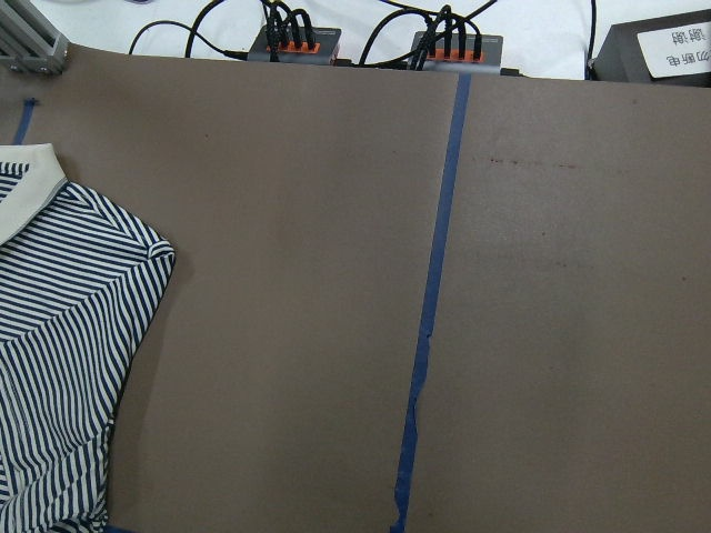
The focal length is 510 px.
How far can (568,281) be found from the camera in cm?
37.8

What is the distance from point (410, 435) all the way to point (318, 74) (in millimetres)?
312

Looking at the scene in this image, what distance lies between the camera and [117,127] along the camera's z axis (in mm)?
471

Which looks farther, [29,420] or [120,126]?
[120,126]

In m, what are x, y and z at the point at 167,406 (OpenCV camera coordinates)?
(-0.146, 0.110, 0.395)

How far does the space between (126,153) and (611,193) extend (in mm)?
411

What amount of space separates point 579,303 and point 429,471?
161 mm

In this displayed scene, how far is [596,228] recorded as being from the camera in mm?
386

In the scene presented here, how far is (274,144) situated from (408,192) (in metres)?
0.124

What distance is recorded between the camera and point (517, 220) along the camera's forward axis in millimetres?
395

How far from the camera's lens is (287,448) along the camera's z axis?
37.3cm

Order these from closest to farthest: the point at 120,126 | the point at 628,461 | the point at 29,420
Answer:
1. the point at 628,461
2. the point at 29,420
3. the point at 120,126

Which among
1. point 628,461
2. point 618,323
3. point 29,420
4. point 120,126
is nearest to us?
point 628,461

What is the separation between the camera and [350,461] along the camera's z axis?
36.5 centimetres

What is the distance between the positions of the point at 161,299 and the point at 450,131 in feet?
0.901

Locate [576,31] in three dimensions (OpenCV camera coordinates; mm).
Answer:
(232, -247, 543)

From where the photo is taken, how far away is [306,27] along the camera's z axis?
52.9 cm

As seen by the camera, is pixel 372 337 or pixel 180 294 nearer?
pixel 372 337

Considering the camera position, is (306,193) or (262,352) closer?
(262,352)

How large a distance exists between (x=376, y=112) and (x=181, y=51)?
0.300 metres

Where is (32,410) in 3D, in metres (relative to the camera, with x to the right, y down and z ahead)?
(-0.258, 0.116, 0.407)

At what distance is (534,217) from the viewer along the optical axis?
394 mm

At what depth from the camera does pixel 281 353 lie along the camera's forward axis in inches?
15.47
